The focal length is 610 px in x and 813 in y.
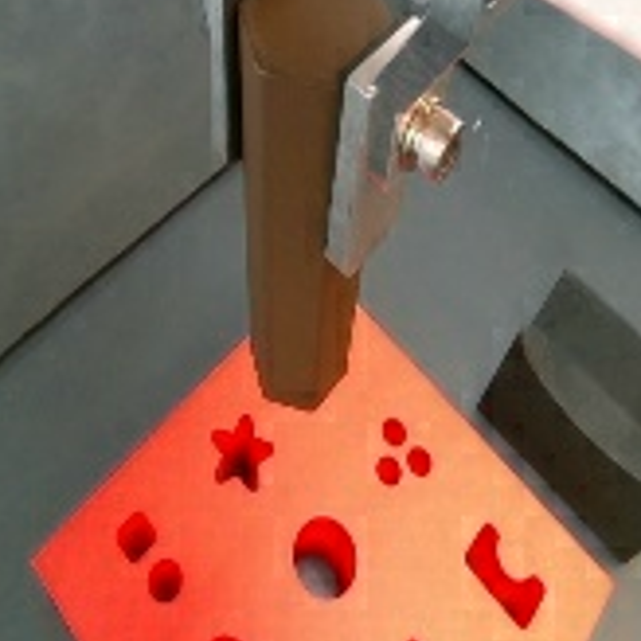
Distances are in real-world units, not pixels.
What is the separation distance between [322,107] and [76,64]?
1.179 ft

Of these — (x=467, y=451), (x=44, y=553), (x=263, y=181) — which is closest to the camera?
(x=263, y=181)

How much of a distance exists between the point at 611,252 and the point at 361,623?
35.0 cm

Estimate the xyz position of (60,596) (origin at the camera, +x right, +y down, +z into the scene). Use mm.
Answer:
(-135, 107, 307)

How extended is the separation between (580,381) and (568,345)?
0.84 inches

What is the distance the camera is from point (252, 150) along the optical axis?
0.467ft

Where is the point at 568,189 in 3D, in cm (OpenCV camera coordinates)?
(22.0, -8.8, 56.5)

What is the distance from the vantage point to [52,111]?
41.3 centimetres

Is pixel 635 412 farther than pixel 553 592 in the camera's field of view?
Yes

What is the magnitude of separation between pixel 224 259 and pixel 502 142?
0.279 m

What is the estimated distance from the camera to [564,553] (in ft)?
1.190

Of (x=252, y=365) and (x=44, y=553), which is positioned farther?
(x=252, y=365)

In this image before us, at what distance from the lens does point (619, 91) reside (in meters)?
0.539

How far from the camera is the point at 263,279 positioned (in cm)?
16.3

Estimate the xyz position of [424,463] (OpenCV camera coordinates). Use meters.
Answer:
(0.062, 0.065, 0.382)

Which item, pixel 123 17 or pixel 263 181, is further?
pixel 123 17

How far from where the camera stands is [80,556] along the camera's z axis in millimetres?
317

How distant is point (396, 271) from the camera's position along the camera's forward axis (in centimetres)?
49.7

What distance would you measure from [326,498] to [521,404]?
0.491 ft

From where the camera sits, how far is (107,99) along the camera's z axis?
0.437m

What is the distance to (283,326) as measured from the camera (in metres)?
0.173

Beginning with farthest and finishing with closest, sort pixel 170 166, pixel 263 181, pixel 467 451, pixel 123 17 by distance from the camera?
pixel 170 166
pixel 123 17
pixel 467 451
pixel 263 181

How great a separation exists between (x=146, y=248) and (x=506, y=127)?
346 mm
